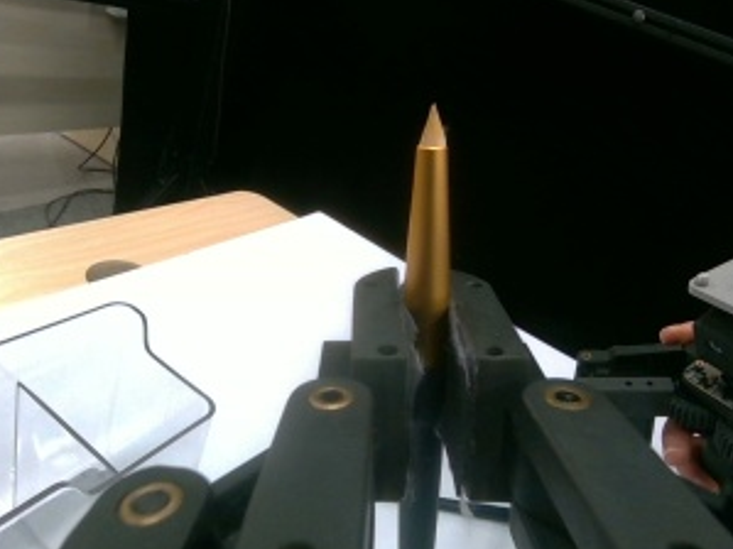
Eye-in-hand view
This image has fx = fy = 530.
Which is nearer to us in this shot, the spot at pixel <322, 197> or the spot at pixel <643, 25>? spot at pixel <643, 25>
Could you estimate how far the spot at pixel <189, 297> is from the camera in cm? 40.4
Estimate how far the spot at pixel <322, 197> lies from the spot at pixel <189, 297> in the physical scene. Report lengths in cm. 104.7
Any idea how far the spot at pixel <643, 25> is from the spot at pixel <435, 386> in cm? 111.5
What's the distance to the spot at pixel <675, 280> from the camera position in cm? 107.0
